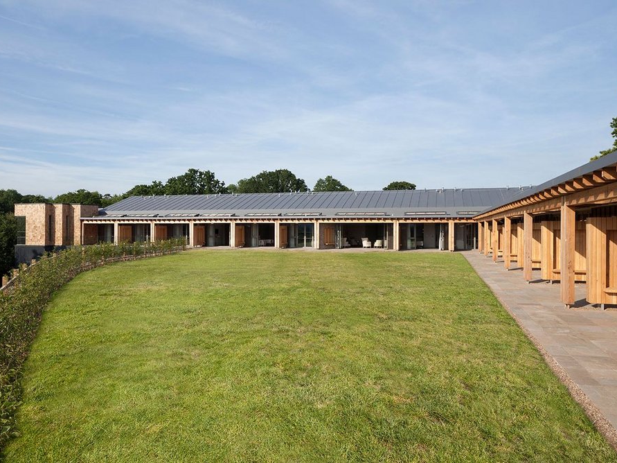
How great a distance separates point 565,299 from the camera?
385 inches

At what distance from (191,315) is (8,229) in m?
46.6

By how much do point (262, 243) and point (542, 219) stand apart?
24.9m

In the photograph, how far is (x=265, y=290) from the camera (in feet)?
40.5

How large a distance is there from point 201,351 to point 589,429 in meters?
5.34

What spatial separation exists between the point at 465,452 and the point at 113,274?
16.2 metres

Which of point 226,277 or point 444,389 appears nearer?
point 444,389

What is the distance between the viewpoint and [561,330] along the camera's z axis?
24.9 feet

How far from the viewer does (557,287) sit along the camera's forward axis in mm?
12514

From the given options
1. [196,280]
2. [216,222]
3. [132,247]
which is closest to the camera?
[196,280]

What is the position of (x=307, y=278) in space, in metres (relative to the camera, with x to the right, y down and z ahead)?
(-0.05, 1.76, 14.91)

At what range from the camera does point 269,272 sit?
55.7 feet

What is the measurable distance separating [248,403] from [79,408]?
6.81ft

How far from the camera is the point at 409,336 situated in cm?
736

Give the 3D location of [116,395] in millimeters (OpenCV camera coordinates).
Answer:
(-2470, 2109, 5167)

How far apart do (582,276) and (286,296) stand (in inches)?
364

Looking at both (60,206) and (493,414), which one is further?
(60,206)

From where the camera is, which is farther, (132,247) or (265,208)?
(265,208)

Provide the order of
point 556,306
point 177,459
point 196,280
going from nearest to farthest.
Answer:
point 177,459
point 556,306
point 196,280

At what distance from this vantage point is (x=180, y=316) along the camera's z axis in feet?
29.8

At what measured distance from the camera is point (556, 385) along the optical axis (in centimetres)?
517

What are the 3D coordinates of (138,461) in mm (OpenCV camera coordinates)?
(-1630, 2206, 3858)

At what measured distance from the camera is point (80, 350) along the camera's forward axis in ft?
22.9
